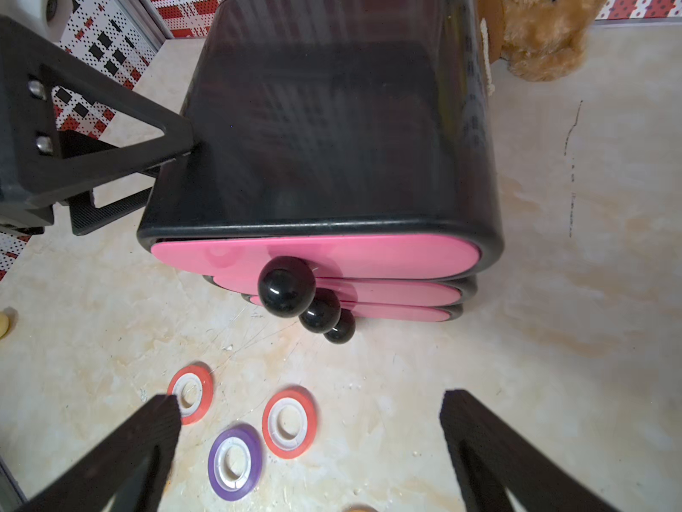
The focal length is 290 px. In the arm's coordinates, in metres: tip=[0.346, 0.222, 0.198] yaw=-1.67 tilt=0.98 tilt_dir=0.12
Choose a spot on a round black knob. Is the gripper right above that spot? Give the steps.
Round black knob: at (285, 278)
Where the gripper would land: (375, 414)
Error right in the picture: about -0.017 m
Error up in the picture: about 0.055 m
Picture right, in the arm's axes = (cos(yaw), sin(yaw)) = (cos(-1.67), sin(-1.67)) = (-0.099, -0.995)
Picture up, in the arm's axes = (-sin(yaw), cos(yaw)) = (0.995, -0.099)
Move = error right * picture right + error up * picture up = -0.017 * (-0.099, -0.995) + 0.055 * (0.995, -0.099) = (0.056, 0.011) m
Target = tip + move = (0.346, 0.222) + (0.056, 0.011) = (0.402, 0.233) m
Distance to move = sqrt(0.056^2 + 0.011^2) = 0.057 m
Lined up (within 0.02 m)? 0.057 >= 0.02, so no
